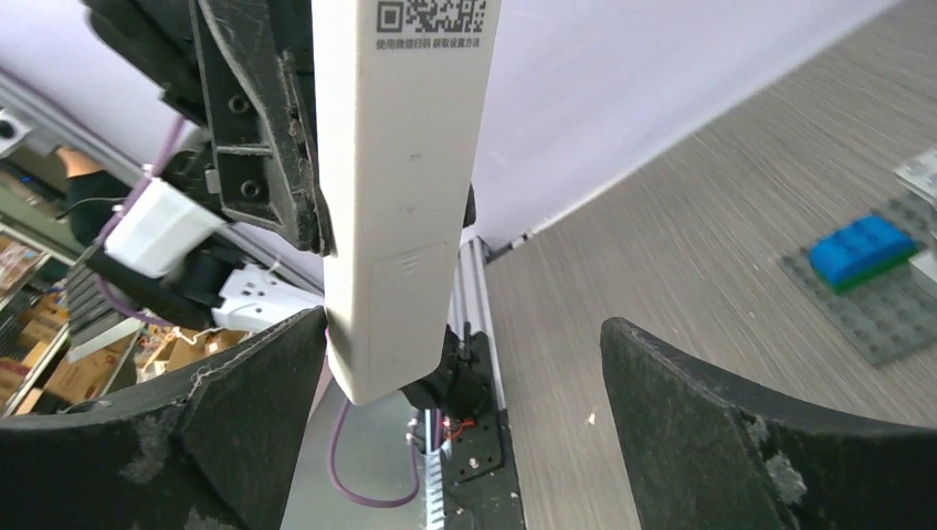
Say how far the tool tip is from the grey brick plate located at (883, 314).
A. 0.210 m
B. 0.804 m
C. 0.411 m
C.
